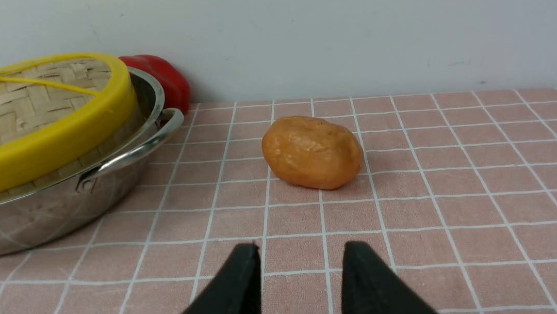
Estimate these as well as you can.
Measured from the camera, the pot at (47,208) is 36 centimeters away.
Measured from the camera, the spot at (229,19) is 53 centimeters away.
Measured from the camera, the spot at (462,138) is 47 centimeters away.
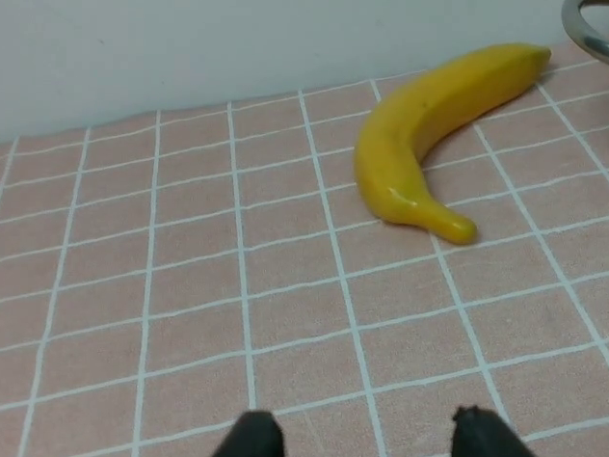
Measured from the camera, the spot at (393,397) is 33 centimeters away.
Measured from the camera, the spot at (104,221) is 47 centimeters away.
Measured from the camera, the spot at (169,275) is 42 centimeters away.
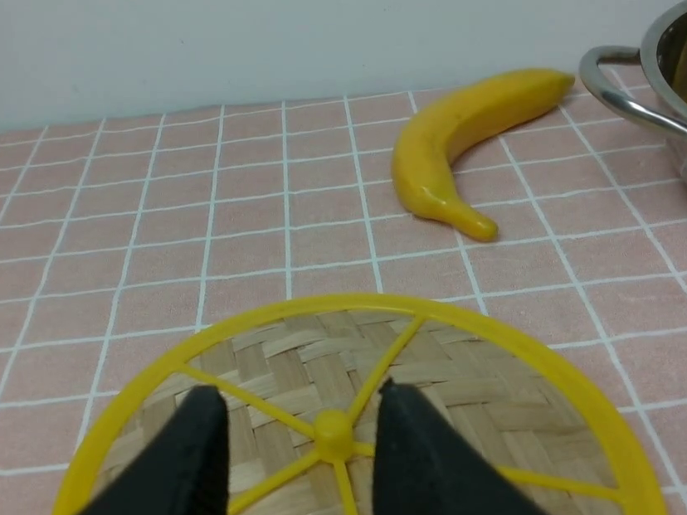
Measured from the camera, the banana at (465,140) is 46 centimeters away.
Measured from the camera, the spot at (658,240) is 39 centimeters away.
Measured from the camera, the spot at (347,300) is 36 centimeters away.
